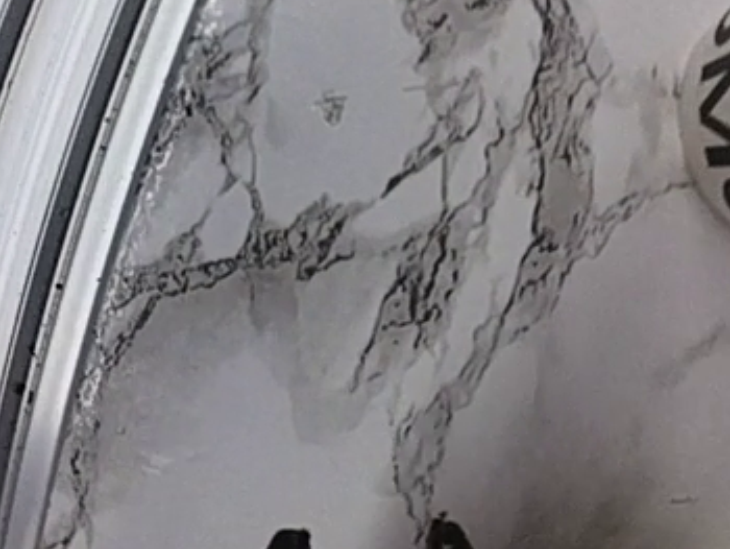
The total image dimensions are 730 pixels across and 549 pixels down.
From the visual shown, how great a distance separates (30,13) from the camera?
0.497 feet

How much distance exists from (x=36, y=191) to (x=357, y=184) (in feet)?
0.247

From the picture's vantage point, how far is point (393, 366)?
16.0 centimetres

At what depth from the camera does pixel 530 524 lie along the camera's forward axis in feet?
0.542

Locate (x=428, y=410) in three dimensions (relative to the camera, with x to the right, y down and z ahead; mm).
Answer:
(14, 31, 161)

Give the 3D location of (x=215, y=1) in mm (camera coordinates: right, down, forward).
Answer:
(-33, -60, 150)

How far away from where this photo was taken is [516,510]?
165mm

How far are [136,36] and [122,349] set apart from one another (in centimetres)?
7.2

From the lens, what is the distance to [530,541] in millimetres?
166

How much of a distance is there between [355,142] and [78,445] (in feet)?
0.315

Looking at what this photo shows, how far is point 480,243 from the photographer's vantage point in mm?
158

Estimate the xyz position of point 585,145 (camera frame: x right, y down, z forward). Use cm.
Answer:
(5.0, -2.9, 15.7)

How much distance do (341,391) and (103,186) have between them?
7.1 cm

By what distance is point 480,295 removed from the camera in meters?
0.159

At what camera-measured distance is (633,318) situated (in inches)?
6.34

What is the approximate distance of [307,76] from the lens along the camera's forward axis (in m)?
0.153

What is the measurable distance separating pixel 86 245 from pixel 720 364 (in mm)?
155
